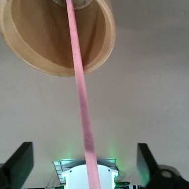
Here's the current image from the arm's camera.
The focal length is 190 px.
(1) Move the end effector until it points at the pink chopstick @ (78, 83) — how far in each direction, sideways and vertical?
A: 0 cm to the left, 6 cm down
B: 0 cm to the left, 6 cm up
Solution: B
